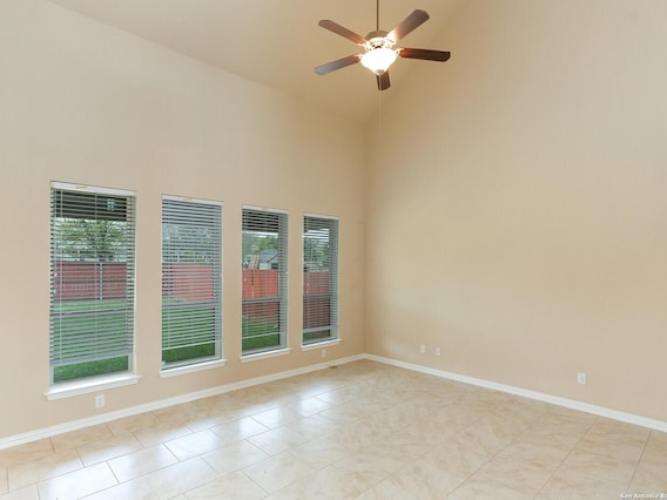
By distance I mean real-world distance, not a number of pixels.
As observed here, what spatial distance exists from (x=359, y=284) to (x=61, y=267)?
4108 millimetres

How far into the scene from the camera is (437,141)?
5632mm

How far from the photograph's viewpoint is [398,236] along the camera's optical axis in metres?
6.15

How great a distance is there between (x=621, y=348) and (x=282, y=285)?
412cm

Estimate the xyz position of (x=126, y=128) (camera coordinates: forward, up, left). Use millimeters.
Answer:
(4201, 1280, 2179)

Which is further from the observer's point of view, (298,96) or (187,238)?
(298,96)

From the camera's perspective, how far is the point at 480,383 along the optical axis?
507 cm

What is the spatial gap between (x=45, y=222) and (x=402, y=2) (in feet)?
15.4

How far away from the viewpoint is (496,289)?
16.3 feet

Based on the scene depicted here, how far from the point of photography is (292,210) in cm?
563

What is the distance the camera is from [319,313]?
614 cm

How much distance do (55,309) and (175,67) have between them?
9.44 ft

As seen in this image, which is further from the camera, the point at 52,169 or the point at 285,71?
the point at 285,71

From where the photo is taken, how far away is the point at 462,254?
533 cm

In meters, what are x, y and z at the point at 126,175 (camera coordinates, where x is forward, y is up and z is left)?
(4.21, 0.79, 2.18)

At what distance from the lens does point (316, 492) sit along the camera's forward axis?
9.14ft

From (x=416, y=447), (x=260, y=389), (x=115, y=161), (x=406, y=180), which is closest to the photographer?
(x=416, y=447)

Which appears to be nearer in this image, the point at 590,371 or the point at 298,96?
the point at 590,371

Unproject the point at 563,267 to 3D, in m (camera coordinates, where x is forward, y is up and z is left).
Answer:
(4.41, -0.20, -2.64)

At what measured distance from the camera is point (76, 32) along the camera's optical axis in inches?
153

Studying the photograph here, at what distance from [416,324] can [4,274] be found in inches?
191

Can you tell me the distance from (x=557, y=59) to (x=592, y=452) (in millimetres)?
4153

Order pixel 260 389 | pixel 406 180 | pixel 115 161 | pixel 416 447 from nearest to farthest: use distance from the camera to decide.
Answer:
1. pixel 416 447
2. pixel 115 161
3. pixel 260 389
4. pixel 406 180
